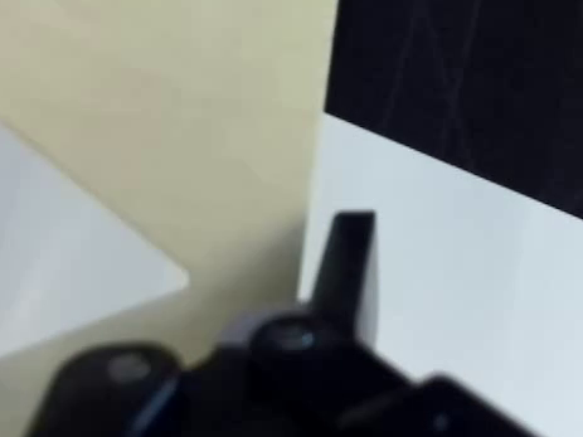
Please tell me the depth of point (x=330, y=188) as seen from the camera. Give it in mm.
294 mm.

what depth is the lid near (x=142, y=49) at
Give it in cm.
15.8 cm.

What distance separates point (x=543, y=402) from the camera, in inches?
11.4 in.

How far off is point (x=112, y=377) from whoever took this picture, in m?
0.111 m.

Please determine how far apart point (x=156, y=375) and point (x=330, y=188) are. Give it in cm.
18.5 cm.

